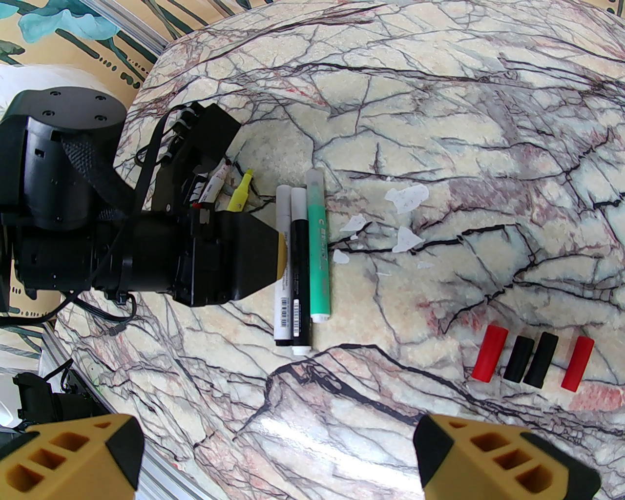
The distance separating the green marker at [315, 197] from the fingertips is 21.4cm.
Looking down the gripper's axis, the fingertips are behind the red cap at [495, 336] by 7.3cm.
The black marker at [300, 258] is at a depth of 27.0cm.
Lining my fingers up with the black marker at [300, 258] takes a sideways move of 1.3cm to the right.
To bring the tool in line with the red cap at [495, 336], nudge it right.
From the end effector fingertips to the white pen at [283, 327] it is 17.0cm.
